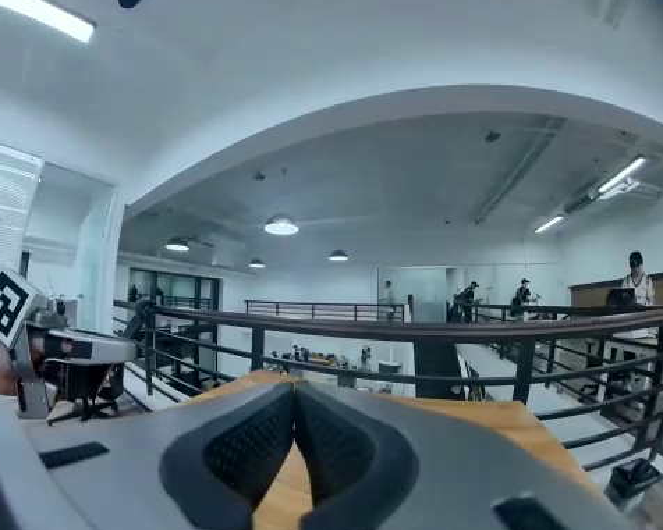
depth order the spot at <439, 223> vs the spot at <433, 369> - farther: spot at <439, 223>
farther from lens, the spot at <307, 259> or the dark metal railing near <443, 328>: spot at <307, 259>
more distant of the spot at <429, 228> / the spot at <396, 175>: spot at <429, 228>
